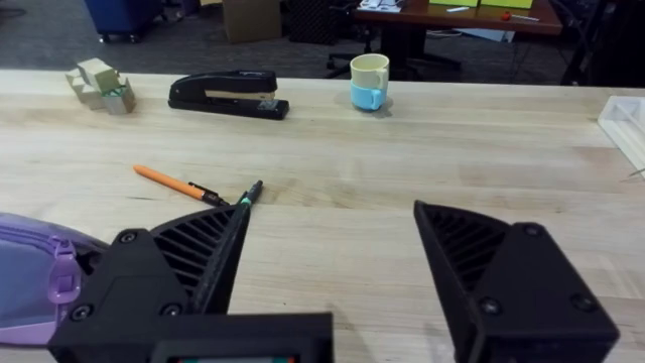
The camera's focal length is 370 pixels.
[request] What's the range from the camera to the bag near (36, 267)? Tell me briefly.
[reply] About 255 millimetres.
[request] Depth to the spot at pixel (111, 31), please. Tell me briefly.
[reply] Depth: 3207 millimetres.
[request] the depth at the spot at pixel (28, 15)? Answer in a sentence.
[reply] Its depth is about 3825 millimetres.
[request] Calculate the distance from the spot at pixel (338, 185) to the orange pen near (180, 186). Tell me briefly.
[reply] Around 179 millimetres.
